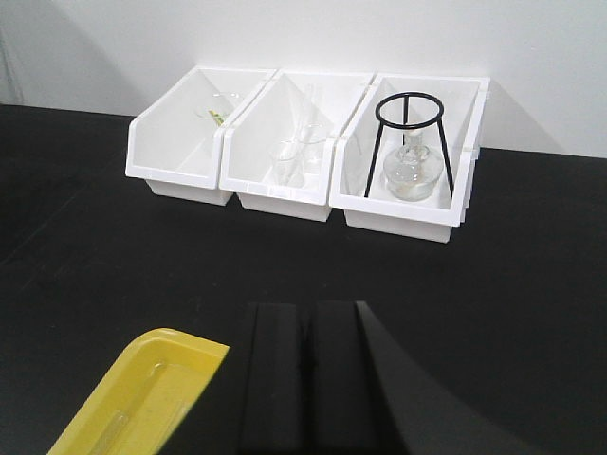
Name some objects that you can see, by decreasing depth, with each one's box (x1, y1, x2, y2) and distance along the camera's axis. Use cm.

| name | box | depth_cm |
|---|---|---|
| white plastic bin | [219, 71, 373, 221] | 77.5 |
| white plastic bin | [125, 66, 275, 205] | 76.8 |
| white plastic bin | [329, 73, 489, 243] | 53.4 |
| yellow plastic tray | [48, 329, 229, 455] | 49.0 |

